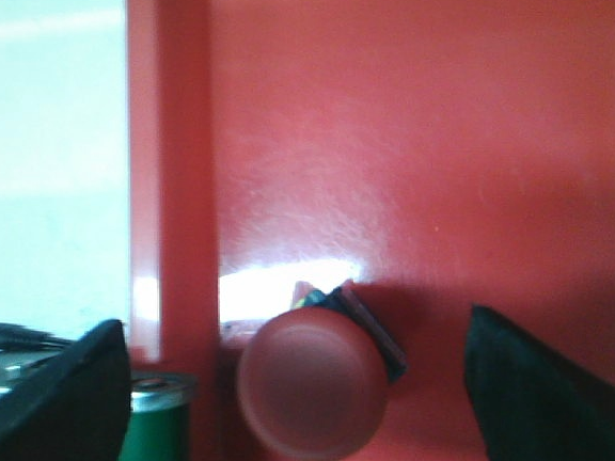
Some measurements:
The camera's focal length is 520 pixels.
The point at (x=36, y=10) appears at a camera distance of 0.241m.
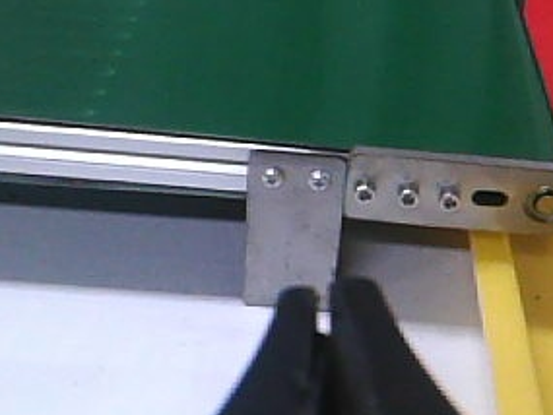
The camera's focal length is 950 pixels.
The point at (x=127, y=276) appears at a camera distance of 0.370m.
